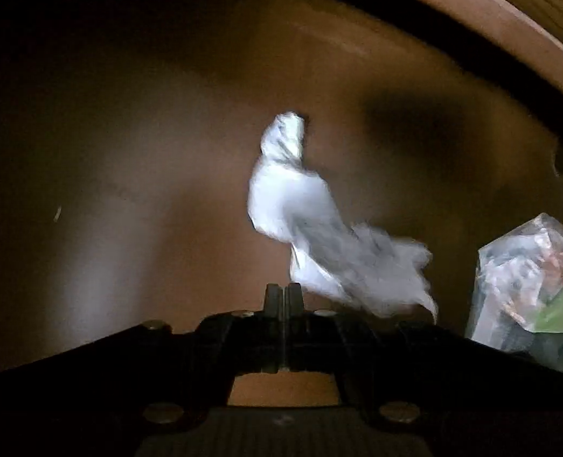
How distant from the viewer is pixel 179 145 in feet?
0.733

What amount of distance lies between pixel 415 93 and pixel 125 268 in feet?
0.693

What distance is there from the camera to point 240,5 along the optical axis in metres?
0.223

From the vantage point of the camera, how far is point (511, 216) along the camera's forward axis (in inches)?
10.03

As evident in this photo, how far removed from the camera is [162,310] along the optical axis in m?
0.227

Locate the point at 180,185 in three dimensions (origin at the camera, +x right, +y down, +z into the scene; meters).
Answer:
(-0.057, -0.024, 0.226)

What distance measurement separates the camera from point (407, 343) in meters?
0.083

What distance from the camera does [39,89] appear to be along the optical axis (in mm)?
198

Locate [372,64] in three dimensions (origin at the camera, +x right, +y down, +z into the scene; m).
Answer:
(0.059, -0.105, 0.243)

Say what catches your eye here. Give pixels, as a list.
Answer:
- crumpled tissue (313, 226)
- bag (537, 290)

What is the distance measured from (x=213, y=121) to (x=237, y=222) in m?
0.060

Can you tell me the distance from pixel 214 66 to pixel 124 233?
0.361 feet

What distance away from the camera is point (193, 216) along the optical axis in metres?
0.229

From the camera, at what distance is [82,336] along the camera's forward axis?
0.218 m

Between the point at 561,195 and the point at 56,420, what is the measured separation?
33.1 centimetres
